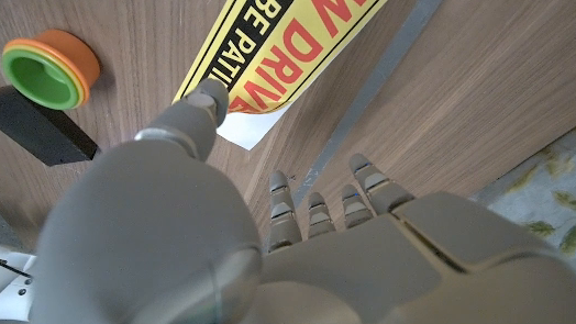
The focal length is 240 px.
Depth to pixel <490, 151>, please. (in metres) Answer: 0.330 m
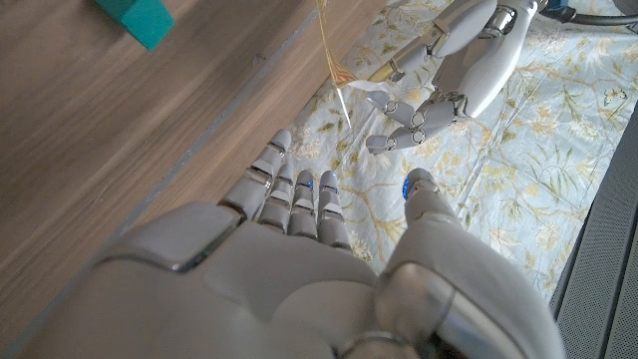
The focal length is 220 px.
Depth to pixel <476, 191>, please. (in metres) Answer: 0.626 m
